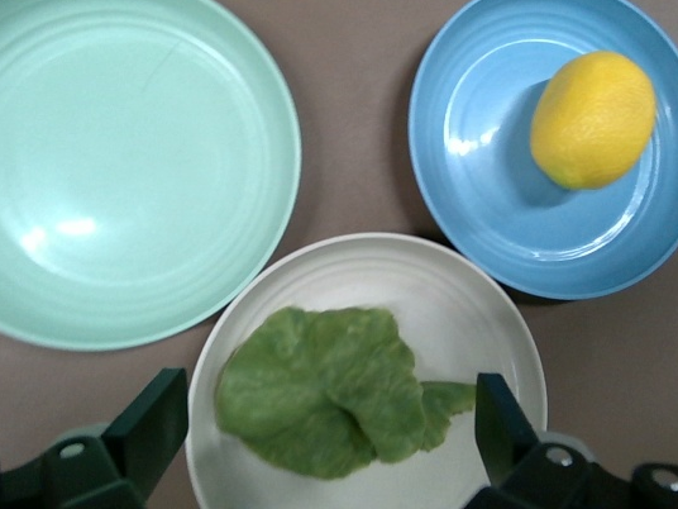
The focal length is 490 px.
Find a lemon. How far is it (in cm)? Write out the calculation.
Position in the image: (596, 109)
Edge pixels: (561, 185), (625, 57)
Apparent size = √((625 - 561)² + (185 - 57)²) = 143 px
Real size ≈ 7.6 cm
Distance from the camera = focal length · real size / apparent size = 490 · 7.6 / 143 = 26.0 cm
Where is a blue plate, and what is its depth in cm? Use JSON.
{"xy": [552, 242], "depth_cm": 30.6}
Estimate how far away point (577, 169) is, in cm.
26.5
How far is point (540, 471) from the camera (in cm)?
10.0
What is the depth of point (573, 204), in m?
0.31
